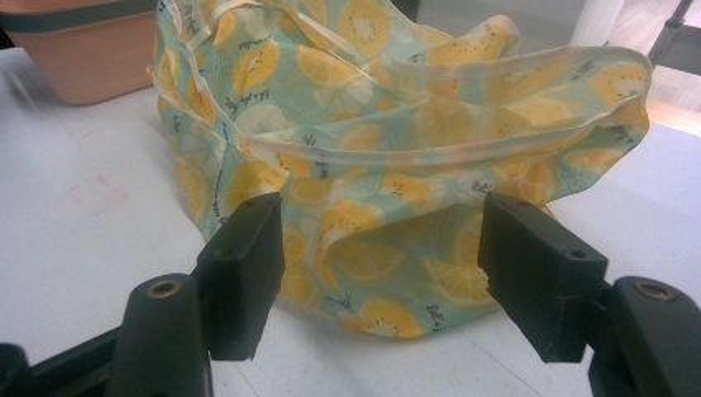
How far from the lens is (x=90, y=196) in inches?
10.42

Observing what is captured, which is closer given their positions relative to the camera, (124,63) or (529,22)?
(124,63)

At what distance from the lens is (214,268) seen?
2.69 inches

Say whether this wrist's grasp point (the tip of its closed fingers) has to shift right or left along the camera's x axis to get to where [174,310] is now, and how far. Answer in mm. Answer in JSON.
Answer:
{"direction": "left", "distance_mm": 38}

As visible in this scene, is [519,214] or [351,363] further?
[351,363]

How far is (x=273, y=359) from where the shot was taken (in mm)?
179

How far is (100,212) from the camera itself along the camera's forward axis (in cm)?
25.2

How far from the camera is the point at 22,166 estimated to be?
0.953 feet

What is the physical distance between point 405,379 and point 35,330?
196 mm

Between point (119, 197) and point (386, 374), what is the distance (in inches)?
8.84

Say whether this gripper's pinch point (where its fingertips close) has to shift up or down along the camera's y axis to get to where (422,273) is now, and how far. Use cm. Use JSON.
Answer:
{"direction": "down", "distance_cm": 2.9}

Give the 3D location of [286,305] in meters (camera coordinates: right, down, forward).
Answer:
(-0.035, 0.060, 0.200)

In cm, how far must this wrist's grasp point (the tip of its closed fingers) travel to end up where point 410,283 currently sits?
7.1

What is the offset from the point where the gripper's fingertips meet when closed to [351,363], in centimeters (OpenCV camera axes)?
(-0.8, 7.5, 6.6)

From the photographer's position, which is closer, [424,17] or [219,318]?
[219,318]

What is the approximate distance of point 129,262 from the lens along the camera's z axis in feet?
0.727

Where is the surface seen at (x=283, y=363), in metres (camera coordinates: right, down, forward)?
(-0.033, 0.082, 0.178)

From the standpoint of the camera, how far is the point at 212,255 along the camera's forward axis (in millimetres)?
69

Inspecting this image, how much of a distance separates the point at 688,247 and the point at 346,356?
0.229m

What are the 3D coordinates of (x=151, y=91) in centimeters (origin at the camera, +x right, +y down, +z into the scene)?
(-20.9, -11.2, 37.7)

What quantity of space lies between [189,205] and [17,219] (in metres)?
0.121

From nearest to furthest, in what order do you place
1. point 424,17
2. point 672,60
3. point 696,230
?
point 696,230
point 672,60
point 424,17

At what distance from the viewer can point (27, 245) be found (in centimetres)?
23.1

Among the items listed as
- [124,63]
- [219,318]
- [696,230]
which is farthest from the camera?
[124,63]

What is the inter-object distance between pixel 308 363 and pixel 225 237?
126mm

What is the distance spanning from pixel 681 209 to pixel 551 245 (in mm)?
262

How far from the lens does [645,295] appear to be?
6.2 centimetres
